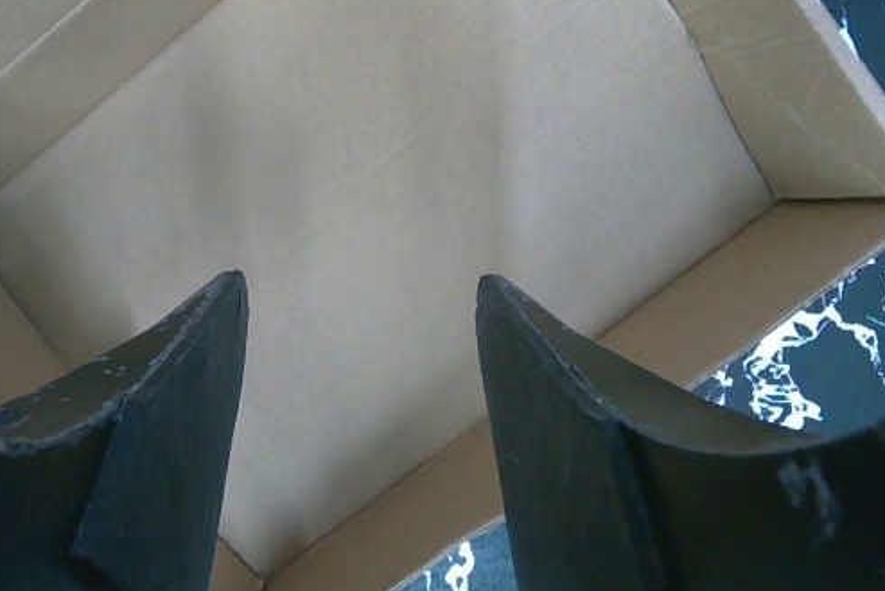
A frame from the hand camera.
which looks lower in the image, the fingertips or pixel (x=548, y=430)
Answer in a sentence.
Pixel (x=548, y=430) is lower in the image.
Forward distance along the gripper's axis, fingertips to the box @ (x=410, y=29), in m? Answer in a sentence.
Projected onto the approach axis, the distance from the fingertips to the box comes to 0.122m.
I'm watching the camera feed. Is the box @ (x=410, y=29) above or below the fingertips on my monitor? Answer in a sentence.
In the image, the box @ (x=410, y=29) is above the fingertips.
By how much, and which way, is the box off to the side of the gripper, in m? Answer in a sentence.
Laterally, the box lies away from the gripper tips by 0.017m right.
